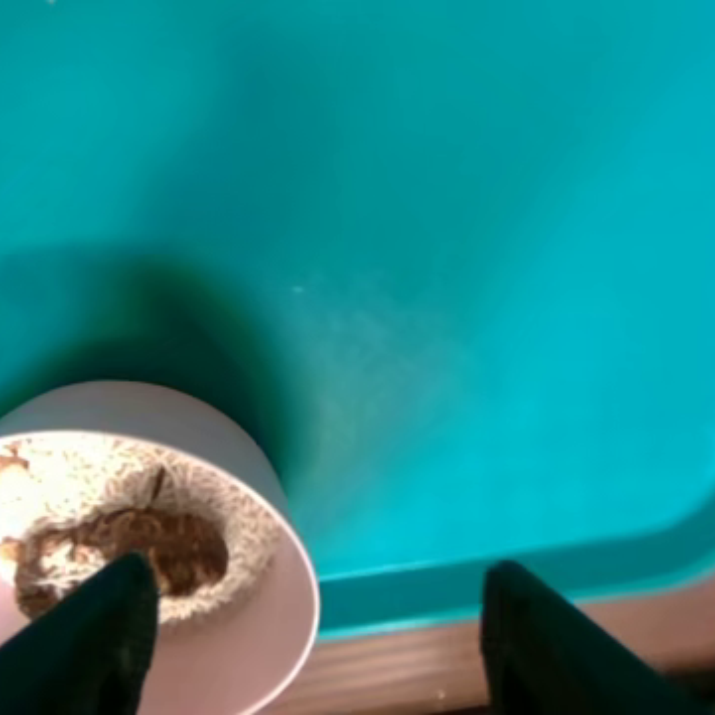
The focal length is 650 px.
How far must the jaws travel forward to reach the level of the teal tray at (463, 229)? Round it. ~0.10 meters
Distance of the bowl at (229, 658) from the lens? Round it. ~0.20 meters
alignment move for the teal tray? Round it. Right: 0.04 meters, up: 0.03 meters
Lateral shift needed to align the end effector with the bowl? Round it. Left: 0.03 meters
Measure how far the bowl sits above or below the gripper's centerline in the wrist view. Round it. Down: 0.10 meters
